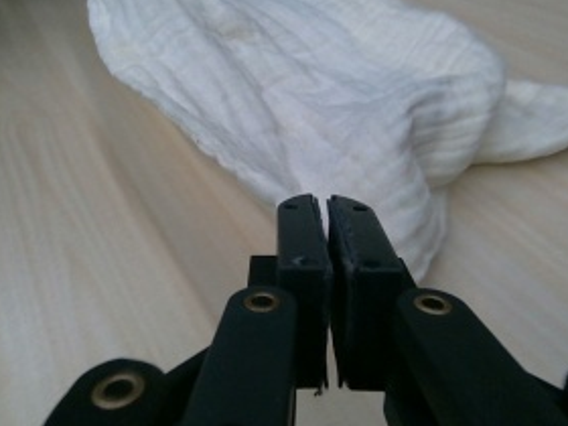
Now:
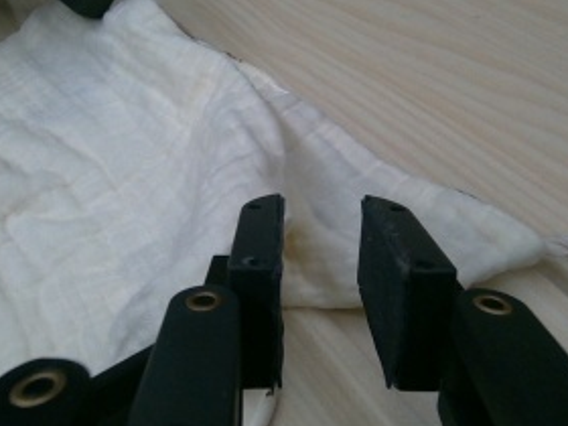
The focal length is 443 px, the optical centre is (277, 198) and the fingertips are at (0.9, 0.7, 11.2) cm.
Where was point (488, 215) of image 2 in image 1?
out of view
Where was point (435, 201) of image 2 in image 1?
[536, 94]
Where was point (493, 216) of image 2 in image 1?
out of view
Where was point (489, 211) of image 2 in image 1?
out of view
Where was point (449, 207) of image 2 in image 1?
[550, 96]
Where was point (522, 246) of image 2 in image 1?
out of view
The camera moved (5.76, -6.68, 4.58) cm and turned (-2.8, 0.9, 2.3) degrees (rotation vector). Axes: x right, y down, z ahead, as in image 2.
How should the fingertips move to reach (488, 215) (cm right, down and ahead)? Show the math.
Match in image 1: out of view, so can't triangulate
Depth ~ 14.6 cm
Right of the camera = (x - centre x) * depth / focal length = (488 - 277) * 14.6 / 443 = 7.0 cm
Down from the camera = (y - centre y) * depth / focal length = (215 - 198) * 14.6 / 443 = 0.6 cm
Offset = (right, down, depth) - fingertips = (7.0, 0.6, 14.6) - (0.9, 0.7, 11.2) = (6.1, -0.1, 3.4) cm
Between the fingers? no
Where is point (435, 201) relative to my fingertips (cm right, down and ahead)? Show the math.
Match in image 1: (536, 94)
Lens distortion: small
Corrected for the turn = (536, 94) rotated by (2.8, -0.9, -2.3) degrees = (525, 62)
Disparity in y = 62 - 201 = -139 px
Pixels from centre = 62 - 198 = -136 px
Depth = (focal length * move down - pixels from centre * move ahead) / disparity = (443 * (-6.68) - (-136) * 4.58) / (-139) = (-2959.24 - (-622.88)) / (-139) = -2336.36 / (-139) = 16.8 cm
Right of the camera = (x - centre x) * depth / focal length = (435 - 277) * 16.8 / 443 = 6.0 cm
Down from the camera = (y - centre y) * depth / focal length = (201 - 198) * 16.8 / 443 = 0.1 cm
Offset = (right, down, depth) - fingertips = (6.0, 0.1, 16.8) - (0.9, 0.7, 11.2) = (5.1, -0.6, 5.6) cm
Between the fingers? no
